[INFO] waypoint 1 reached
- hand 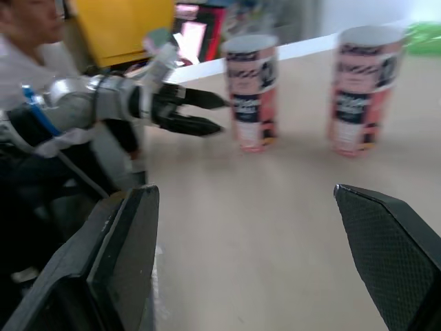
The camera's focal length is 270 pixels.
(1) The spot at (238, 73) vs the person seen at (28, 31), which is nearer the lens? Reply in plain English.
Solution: That's the spot at (238, 73).
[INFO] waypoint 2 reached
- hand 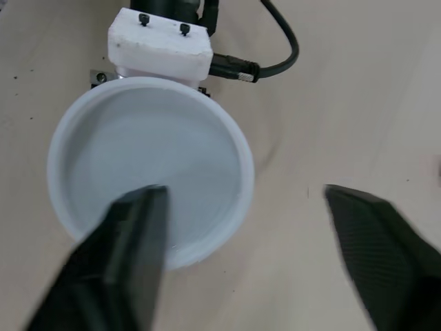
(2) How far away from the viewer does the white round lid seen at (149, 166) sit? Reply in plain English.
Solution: The camera is 10.1 cm from the white round lid seen at (149, 166).
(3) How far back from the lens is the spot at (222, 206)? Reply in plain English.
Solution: 10.7 cm.
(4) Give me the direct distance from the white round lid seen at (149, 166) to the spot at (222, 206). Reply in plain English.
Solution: Around 3.2 cm.
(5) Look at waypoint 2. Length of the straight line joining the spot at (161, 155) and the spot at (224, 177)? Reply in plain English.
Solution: Somewhere around 2.6 cm.
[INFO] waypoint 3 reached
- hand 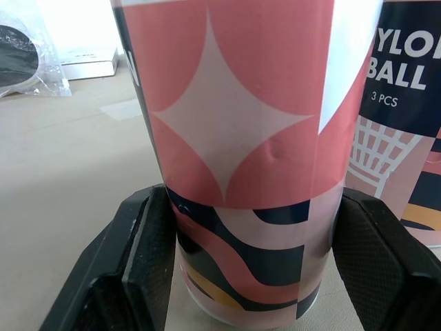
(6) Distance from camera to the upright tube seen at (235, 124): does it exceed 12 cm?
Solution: no
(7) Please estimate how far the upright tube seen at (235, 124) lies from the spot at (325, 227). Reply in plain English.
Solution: They're about 4.2 cm apart.
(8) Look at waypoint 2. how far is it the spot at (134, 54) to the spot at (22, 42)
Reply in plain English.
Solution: Roughly 15.7 cm in a straight line.
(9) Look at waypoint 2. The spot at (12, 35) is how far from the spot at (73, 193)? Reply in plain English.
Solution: It comes to 19.2 cm.
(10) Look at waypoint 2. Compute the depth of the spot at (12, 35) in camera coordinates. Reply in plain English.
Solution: Maybe 20.6 cm.
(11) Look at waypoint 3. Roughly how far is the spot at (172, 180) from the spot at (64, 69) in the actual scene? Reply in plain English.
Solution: About 42.6 cm, straight-line.
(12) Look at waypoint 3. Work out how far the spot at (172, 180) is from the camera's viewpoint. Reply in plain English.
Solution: The depth is 7.0 cm.
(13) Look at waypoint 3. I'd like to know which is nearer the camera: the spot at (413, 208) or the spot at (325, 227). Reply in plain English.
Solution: The spot at (325, 227) is closer.
